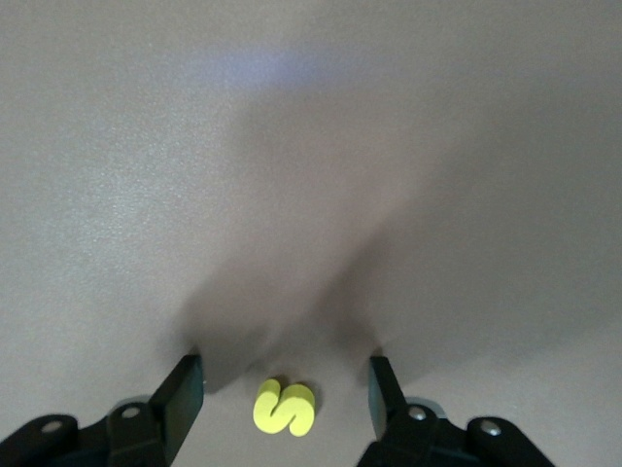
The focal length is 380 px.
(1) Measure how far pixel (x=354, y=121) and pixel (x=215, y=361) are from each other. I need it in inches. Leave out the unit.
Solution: 4.2
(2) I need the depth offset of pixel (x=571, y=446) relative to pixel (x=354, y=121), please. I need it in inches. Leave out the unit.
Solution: 1.3
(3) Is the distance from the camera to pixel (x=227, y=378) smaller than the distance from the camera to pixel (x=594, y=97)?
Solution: no
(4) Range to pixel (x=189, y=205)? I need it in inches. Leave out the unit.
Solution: 5.3
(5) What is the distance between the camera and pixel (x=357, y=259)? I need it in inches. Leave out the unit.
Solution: 5.5
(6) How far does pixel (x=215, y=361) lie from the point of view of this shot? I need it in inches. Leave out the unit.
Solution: 5.9
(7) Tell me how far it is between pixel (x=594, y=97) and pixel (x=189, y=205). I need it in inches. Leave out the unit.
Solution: 5.6
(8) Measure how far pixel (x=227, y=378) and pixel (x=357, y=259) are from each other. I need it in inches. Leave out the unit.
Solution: 2.8
